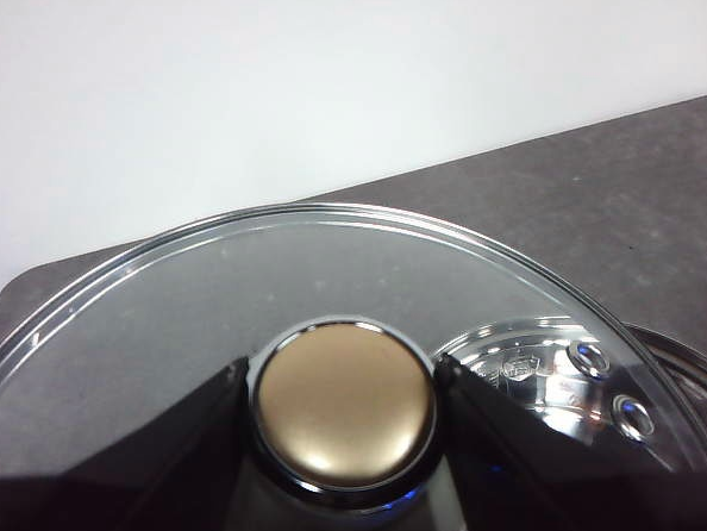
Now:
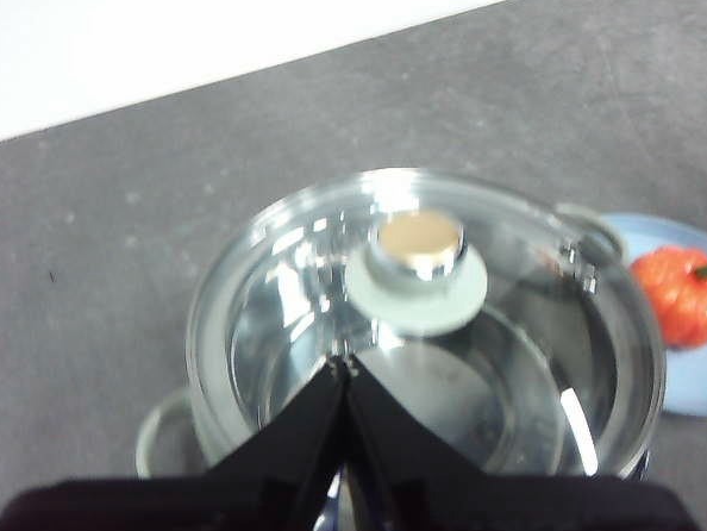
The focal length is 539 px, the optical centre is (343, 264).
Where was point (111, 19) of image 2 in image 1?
[317, 127]
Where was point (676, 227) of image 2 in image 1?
out of view
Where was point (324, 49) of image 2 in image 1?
[496, 147]
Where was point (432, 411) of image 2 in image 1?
out of view
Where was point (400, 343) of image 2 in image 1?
hidden
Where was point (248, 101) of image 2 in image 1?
[422, 196]
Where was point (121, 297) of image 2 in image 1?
hidden
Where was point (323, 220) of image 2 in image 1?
[499, 344]
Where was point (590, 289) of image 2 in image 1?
out of view
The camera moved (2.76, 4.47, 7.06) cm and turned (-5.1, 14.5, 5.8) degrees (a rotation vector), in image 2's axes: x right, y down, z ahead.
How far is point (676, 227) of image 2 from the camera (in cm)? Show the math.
Match in image 1: out of view, so can't triangulate
Depth by eye ≈ 49.2 cm
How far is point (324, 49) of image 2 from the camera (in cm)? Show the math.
Match in image 1: (496, 147)
Lens distortion: small
With the camera's turn undone = (496, 147) rotated by (5.1, -14.5, -5.8) degrees = (343, 93)
Shift in y = 93 - 49 = 44 px
Pixels from centre = 93 - 264 = -171 px
Depth = (focal length × move down - pixels from centre × move ahead) / shift = (539 × 4.47 - (-171) × 7.06) / 44 = (2409.33 - (-1207.26)) / 44 = 3616.59 / 44 = 82.2 cm
